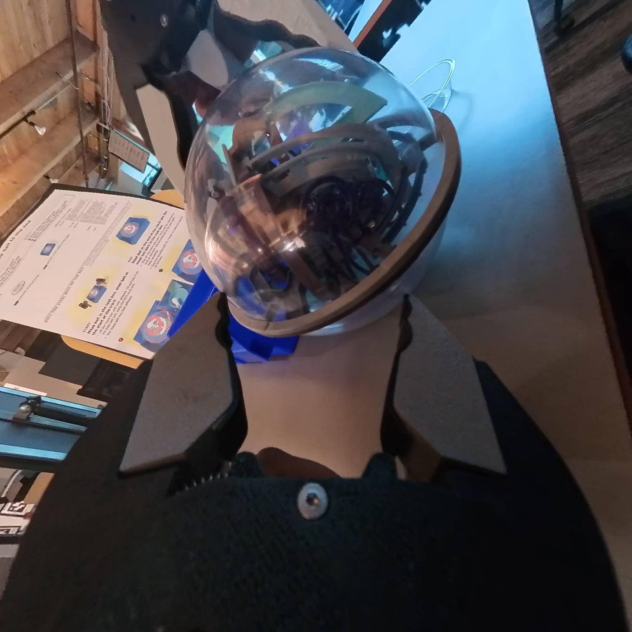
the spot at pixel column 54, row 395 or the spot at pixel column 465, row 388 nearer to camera The spot at pixel column 465, row 388 is closest.
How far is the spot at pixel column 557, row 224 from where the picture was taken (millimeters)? Somewhere near 133 millimeters.
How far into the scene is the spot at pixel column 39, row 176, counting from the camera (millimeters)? It's about 4116 millimeters away.
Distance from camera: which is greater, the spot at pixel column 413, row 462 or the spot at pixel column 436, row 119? The spot at pixel column 436, row 119, by depth.
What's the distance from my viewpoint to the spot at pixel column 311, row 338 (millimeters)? It's roughly 270 millimeters from the lens.
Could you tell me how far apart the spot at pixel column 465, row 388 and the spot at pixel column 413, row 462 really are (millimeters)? That's roughly 26 millimeters.
